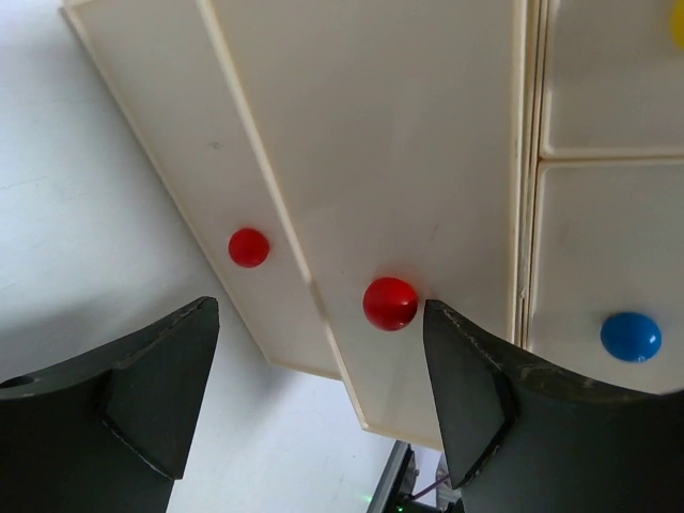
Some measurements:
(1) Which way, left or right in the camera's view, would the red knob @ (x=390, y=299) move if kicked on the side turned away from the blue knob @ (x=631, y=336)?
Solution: right
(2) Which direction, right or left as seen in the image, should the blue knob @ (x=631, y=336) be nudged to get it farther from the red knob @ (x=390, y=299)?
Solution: right
